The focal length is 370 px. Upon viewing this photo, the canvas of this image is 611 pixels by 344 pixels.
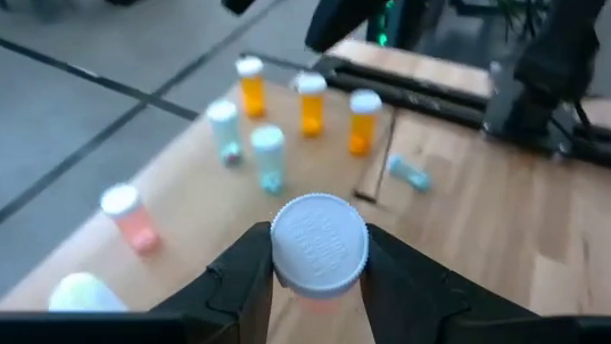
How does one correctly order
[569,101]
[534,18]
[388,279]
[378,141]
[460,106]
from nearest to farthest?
[388,279]
[378,141]
[569,101]
[460,106]
[534,18]

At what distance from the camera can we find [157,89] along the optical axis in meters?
2.163

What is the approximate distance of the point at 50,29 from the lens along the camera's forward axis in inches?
106.74

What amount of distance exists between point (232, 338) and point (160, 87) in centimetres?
235.9

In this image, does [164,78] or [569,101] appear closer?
[569,101]

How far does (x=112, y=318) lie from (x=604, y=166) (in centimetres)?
70.1

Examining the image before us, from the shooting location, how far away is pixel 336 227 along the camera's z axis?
0.317 ft

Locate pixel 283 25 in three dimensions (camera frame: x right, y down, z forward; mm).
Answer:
(-160, -1063, 2687)

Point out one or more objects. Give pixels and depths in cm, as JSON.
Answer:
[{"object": "pink bottle", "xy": [132, 219], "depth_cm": 26.5}, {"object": "white cap", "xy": [320, 243], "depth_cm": 9.5}]

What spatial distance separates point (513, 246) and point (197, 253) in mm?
391

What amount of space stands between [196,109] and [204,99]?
9.9cm

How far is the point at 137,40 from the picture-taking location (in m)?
2.564

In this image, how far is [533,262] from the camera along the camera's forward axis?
0.454 metres

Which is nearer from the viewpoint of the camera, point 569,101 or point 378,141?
point 378,141

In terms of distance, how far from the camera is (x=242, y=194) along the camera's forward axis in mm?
340

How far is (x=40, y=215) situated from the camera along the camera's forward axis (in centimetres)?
151.6

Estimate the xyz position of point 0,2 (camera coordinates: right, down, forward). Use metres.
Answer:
(-2.493, -1.382, 2.882)

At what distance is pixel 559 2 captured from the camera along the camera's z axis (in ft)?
1.474
